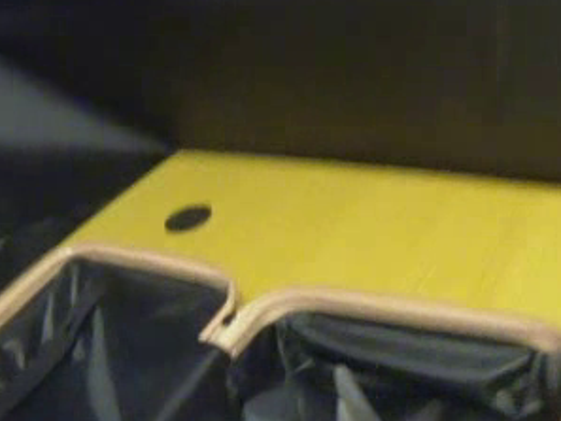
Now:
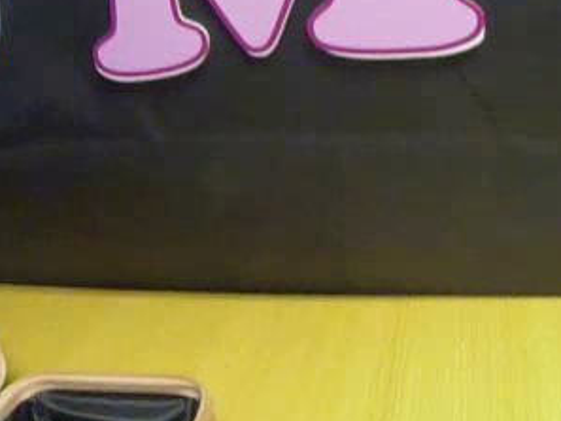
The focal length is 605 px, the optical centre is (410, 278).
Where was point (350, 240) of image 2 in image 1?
out of view
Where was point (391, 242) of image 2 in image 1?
out of view
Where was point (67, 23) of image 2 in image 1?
out of view
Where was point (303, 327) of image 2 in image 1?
out of view
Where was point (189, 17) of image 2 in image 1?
out of view
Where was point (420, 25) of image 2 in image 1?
out of view
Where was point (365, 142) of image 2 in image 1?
out of view
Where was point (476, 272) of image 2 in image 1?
out of view
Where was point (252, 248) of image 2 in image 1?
out of view
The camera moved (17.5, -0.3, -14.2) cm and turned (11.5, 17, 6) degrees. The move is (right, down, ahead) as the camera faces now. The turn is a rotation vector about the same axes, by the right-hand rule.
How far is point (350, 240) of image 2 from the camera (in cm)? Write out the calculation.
Same point in image 1: out of view, so can't triangulate
Depth by eye ≈ 65.4 cm
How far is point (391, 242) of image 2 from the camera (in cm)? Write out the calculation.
Same point in image 1: out of view, so can't triangulate
Depth by eye ≈ 65.4 cm
